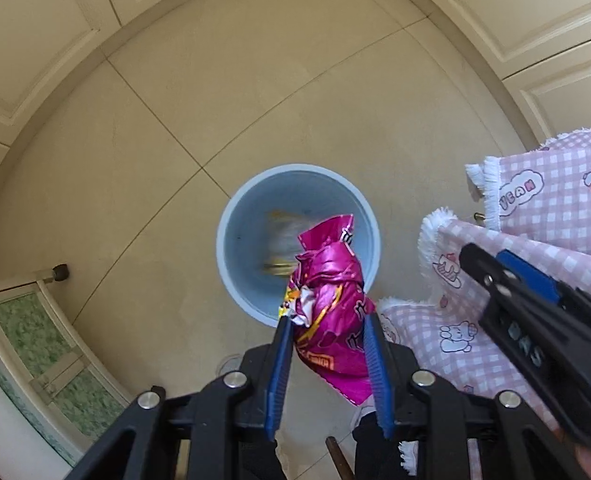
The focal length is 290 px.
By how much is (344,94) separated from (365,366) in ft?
2.417

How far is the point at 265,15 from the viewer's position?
0.648 metres

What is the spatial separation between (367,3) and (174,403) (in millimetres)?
1079

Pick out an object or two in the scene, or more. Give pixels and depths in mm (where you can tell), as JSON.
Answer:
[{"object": "crumpled magenta snack bag", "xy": [332, 307], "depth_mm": 114}, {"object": "light blue bin", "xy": [249, 219]}]

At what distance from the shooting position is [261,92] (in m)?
0.655

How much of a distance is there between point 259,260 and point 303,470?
0.669 m

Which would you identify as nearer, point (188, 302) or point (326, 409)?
point (188, 302)

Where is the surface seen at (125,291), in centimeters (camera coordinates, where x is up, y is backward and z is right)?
(-11.7, -60.2, -40.9)

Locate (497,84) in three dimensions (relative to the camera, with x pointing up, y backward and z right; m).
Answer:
(0.571, -0.735, 0.694)

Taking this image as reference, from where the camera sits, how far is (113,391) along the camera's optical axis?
0.463 meters

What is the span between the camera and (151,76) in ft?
1.968

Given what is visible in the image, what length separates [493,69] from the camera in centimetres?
69.9

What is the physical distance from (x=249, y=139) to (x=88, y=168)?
421 millimetres

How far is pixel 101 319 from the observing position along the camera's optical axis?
58.8 cm

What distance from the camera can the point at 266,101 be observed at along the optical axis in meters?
0.658

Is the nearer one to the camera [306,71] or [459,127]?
[306,71]

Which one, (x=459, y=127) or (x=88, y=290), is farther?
(x=459, y=127)

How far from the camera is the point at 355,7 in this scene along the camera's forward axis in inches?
27.41
